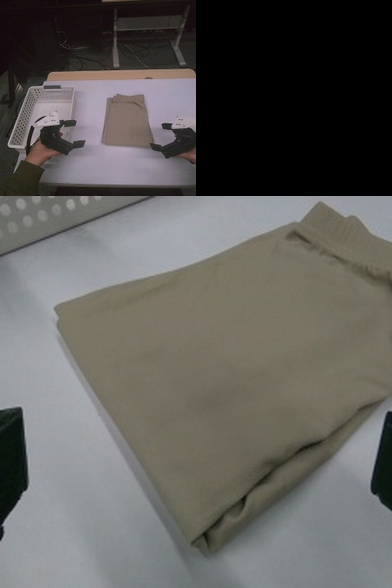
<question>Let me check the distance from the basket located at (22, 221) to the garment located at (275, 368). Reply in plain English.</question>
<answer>Roughly 27.0 cm.</answer>
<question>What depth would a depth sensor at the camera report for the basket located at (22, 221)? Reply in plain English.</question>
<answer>Roughly 31.1 cm from the viewpoint.</answer>
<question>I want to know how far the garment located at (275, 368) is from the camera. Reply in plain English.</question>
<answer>I'd estimate 21.3 cm.</answer>
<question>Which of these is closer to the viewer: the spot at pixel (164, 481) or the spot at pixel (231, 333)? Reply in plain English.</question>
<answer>That would be the spot at pixel (164, 481).</answer>
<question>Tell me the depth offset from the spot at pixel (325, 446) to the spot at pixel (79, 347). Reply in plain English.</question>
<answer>The spot at pixel (79, 347) is 4.6 cm farther back.</answer>
